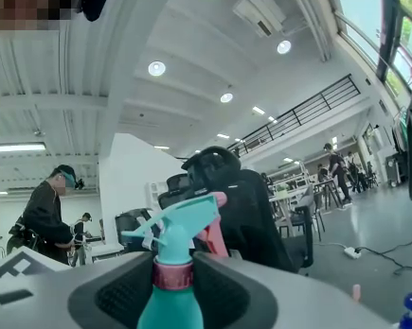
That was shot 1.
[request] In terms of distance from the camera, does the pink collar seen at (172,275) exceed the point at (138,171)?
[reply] No
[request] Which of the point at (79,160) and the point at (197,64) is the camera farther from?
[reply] point at (197,64)
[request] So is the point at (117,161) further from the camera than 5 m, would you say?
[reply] No
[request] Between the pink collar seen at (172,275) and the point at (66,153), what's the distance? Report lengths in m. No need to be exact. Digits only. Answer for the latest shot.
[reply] 3.9
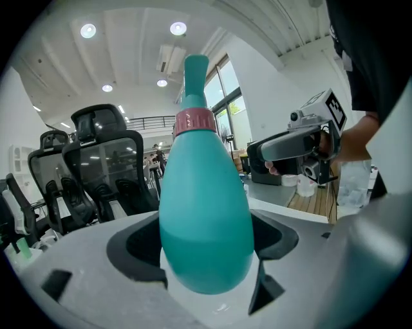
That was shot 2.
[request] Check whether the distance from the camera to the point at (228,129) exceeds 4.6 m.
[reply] No
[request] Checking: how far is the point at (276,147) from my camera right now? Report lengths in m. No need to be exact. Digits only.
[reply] 0.1
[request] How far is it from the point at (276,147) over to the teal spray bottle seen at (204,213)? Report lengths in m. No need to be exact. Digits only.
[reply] 0.1
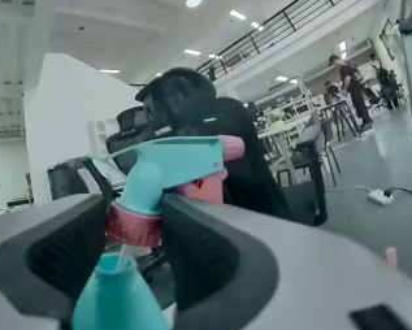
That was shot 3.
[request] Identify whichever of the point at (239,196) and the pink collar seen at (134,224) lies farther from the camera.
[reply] point at (239,196)
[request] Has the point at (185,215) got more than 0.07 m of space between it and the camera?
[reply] Yes
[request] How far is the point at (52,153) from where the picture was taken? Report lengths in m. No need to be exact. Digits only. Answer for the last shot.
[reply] 2.5
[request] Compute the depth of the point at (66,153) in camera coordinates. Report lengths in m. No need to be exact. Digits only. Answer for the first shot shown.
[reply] 2.4
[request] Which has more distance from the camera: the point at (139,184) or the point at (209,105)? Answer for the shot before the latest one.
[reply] point at (209,105)
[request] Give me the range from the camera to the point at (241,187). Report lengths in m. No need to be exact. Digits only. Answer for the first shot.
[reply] 0.6
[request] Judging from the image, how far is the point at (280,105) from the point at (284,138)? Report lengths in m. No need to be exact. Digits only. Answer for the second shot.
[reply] 2.5
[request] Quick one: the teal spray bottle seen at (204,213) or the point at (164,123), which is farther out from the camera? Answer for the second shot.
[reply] point at (164,123)
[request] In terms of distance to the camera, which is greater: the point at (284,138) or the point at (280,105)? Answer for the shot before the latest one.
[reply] point at (280,105)
